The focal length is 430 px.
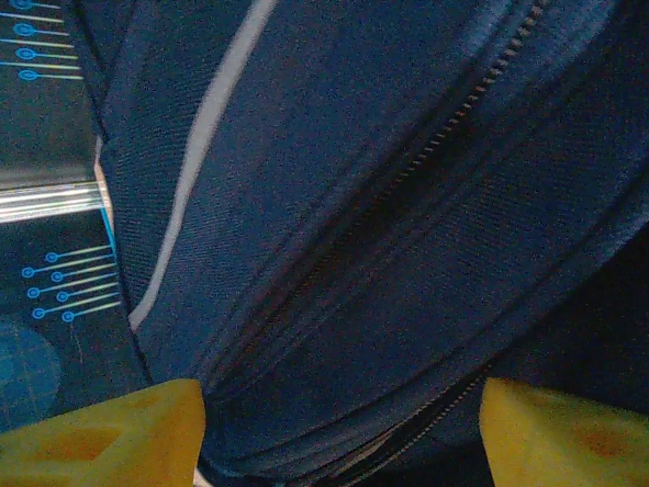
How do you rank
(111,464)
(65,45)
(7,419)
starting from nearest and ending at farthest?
(111,464) → (65,45) → (7,419)

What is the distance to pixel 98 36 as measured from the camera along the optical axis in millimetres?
276

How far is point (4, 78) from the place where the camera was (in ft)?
1.665

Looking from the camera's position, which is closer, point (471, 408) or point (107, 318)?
point (471, 408)

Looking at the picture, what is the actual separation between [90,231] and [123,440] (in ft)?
2.789

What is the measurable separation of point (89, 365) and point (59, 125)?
0.398 m

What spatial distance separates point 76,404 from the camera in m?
0.714

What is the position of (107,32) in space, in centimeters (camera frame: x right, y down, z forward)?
(-13.2, -12.9, 26.2)

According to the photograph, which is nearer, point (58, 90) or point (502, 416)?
point (502, 416)

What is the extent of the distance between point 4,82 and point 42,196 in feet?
0.975

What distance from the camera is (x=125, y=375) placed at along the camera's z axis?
0.763m

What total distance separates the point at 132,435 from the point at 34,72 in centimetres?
59.5

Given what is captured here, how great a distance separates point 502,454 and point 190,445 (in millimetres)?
62

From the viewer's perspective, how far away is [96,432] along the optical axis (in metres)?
0.074

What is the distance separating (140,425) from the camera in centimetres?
7.1

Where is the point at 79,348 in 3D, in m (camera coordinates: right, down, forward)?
(-0.419, 0.180, 0.742)

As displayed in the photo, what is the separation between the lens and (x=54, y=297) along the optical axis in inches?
29.43

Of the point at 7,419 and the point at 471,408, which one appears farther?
the point at 7,419

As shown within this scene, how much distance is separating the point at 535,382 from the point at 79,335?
817 millimetres

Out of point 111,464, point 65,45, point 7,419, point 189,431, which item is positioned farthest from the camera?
point 7,419

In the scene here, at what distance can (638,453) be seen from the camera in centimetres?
6.3

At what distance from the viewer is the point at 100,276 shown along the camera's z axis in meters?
0.795

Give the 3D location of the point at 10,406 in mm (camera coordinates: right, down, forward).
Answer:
(-485, 252, 671)
